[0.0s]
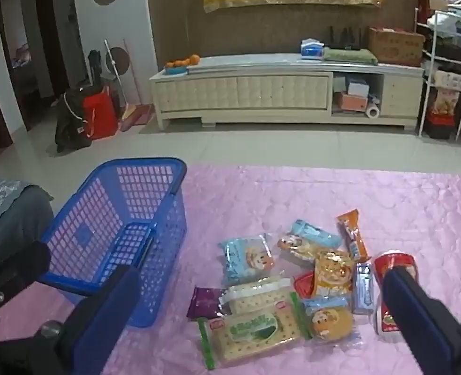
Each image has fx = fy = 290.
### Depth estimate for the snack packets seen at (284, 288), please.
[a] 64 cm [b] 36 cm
b

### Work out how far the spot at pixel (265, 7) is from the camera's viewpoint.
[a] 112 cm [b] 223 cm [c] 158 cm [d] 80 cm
c

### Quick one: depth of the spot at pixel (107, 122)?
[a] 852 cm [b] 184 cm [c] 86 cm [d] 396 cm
b

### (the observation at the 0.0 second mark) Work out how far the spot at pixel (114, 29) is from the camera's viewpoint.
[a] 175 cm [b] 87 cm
a

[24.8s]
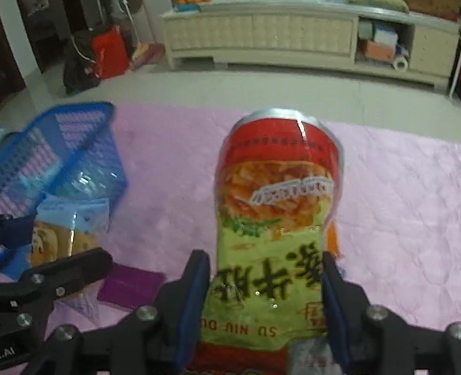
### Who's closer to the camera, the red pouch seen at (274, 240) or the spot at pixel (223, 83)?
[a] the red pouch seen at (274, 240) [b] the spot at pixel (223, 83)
a

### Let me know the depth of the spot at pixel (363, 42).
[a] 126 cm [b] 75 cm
a

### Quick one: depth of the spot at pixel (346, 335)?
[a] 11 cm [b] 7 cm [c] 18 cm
b

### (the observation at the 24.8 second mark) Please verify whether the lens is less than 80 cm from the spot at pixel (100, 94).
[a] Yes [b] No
b

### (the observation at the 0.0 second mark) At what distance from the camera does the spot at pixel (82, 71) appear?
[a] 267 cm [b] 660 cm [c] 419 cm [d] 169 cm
a

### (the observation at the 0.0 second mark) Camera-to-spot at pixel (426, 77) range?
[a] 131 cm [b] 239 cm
a

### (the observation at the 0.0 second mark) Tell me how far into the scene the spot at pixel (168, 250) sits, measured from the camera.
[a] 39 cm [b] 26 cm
a

